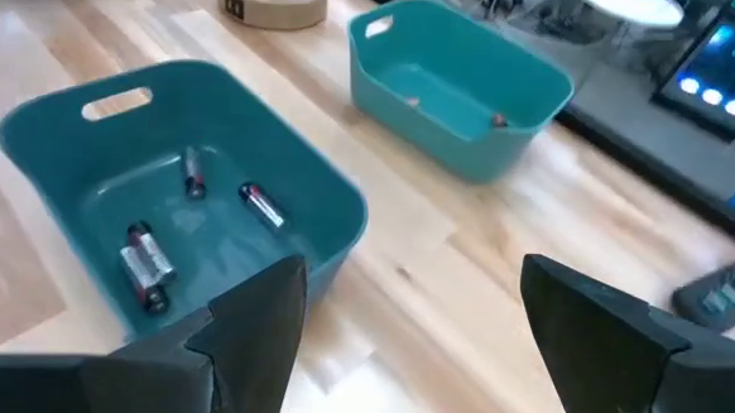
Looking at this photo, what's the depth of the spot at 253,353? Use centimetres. Close to 7.1 cm.
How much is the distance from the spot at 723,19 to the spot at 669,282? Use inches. roughly 104.4 in
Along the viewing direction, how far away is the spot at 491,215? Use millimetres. Estimated at 373 mm.
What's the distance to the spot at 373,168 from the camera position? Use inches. It's 15.1 in away.
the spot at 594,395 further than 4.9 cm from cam Yes.
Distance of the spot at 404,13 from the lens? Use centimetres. It's 44.6 cm away.
